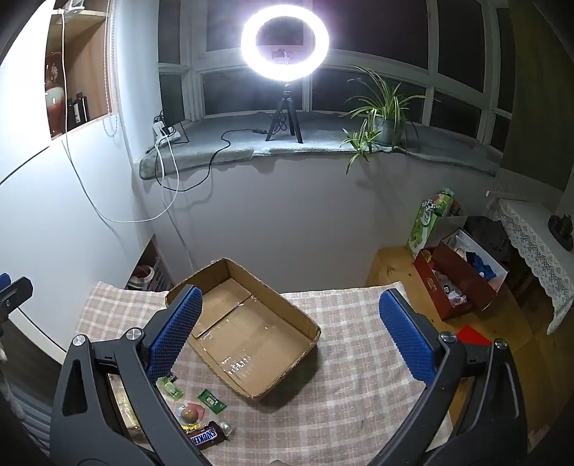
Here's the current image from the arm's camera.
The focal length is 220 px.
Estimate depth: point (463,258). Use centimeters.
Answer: 62.1 centimeters
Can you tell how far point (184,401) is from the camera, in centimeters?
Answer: 25.5 centimeters
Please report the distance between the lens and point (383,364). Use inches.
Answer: 12.3 inches
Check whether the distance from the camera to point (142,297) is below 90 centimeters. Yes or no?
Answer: yes
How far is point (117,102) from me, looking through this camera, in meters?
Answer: 0.486 meters
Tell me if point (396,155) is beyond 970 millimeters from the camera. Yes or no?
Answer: no
